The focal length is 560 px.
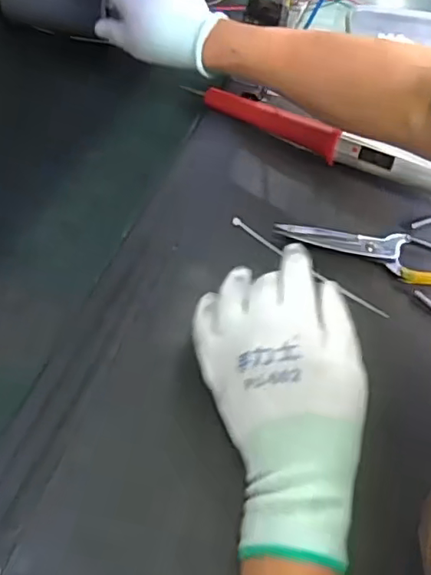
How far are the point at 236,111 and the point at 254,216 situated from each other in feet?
0.41

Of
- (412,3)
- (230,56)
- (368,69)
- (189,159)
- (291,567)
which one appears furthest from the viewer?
(412,3)

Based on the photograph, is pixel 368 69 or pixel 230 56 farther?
pixel 230 56

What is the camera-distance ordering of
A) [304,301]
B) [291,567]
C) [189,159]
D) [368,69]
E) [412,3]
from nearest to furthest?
[291,567] → [304,301] → [368,69] → [189,159] → [412,3]

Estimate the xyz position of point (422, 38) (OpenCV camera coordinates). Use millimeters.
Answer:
(246, -291, 606)

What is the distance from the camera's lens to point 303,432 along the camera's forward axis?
33.2 cm

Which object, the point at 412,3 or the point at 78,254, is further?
the point at 412,3

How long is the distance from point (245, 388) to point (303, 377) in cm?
3.7

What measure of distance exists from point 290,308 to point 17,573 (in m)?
0.21

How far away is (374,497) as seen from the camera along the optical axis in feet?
1.35

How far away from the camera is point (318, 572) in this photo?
31.1cm

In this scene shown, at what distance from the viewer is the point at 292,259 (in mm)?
389

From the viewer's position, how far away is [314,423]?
332 mm

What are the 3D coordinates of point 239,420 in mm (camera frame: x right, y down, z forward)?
(15, 74, 356)

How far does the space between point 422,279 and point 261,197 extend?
15.4cm

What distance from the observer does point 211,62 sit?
1.519 ft

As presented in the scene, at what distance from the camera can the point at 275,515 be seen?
1.071 ft

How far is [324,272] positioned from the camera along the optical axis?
1.535 ft

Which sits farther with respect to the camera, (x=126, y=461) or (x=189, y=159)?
(x=189, y=159)

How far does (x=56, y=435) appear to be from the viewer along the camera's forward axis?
389 mm

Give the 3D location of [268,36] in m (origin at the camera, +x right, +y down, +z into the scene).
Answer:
(0.047, -0.218, 0.451)

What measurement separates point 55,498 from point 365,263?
0.923ft
